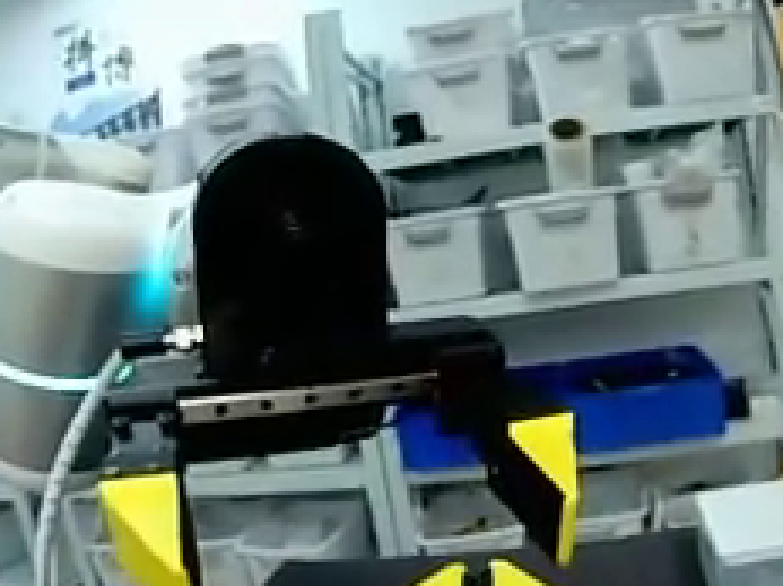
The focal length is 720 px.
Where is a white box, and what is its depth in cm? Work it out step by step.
Position in the image: (560, 235)
Edges: (512, 245), (614, 236)
Size in the image = √((614 − 512)² + (245 − 236)²) = 102 px
Real size ≈ 24.7 cm
Distance = focal length × real size / size in the image = 720 × 24.7 / 102 = 174.4 cm
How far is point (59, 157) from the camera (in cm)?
61.2
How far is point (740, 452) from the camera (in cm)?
210.2
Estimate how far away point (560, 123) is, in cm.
160.8
